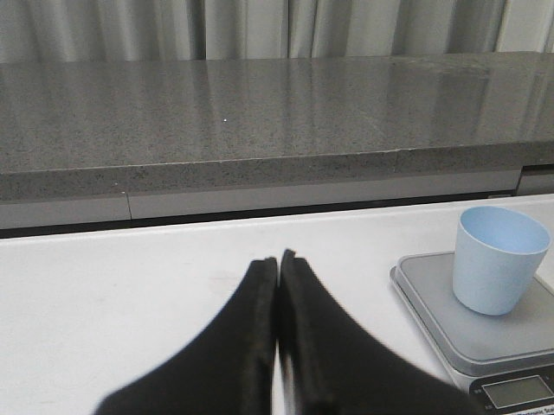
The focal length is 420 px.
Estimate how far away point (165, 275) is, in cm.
50.2
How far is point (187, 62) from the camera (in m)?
1.060
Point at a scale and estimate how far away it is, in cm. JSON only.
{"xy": [497, 358], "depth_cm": 35.8}
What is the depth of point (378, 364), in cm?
6.8
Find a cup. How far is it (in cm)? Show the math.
Position in the image: (493, 274)
Edges: (467, 306), (515, 211)
Span in the image = √((515 − 467)² + (306 − 211)²) = 106 px
Physical span ≈ 10.0 cm
Distance = focal length × physical span / span in the image = 420 × 10.0 / 106 = 39.6 cm
